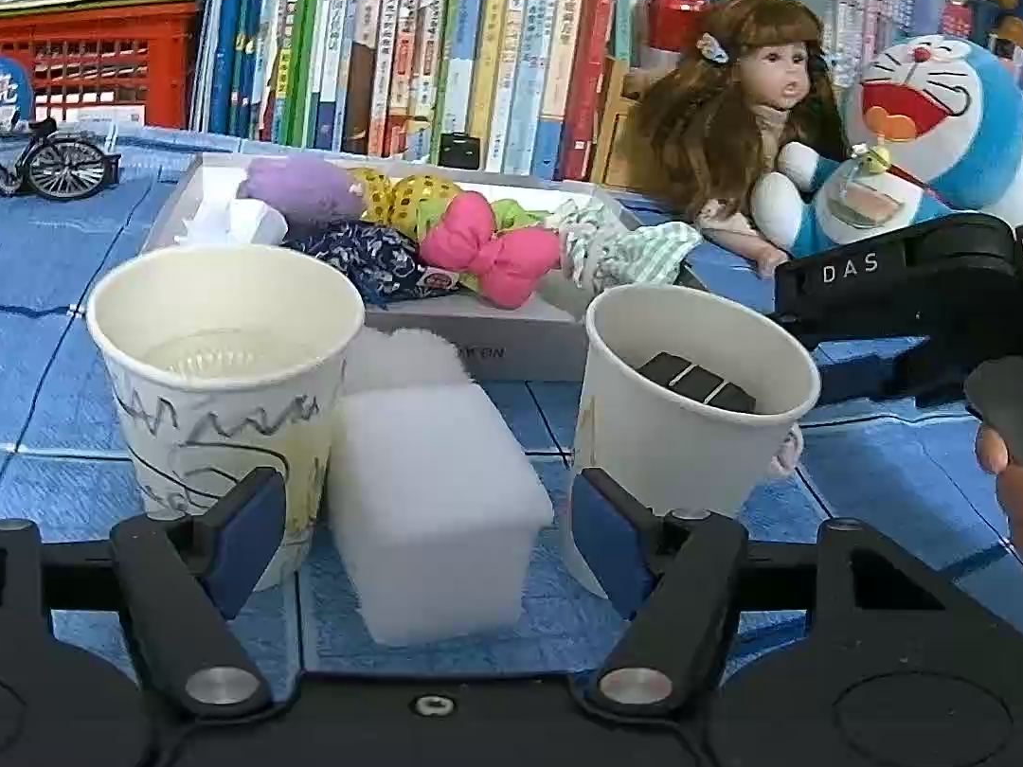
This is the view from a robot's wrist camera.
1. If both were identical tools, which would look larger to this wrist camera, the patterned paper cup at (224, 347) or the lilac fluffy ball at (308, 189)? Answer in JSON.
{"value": "the patterned paper cup"}
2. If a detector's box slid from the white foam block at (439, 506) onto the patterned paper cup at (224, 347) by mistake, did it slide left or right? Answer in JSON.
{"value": "left"}
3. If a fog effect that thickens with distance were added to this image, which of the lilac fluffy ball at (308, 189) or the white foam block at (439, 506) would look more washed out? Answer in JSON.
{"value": "the lilac fluffy ball"}
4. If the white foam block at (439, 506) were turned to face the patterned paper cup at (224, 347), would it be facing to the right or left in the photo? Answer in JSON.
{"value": "left"}
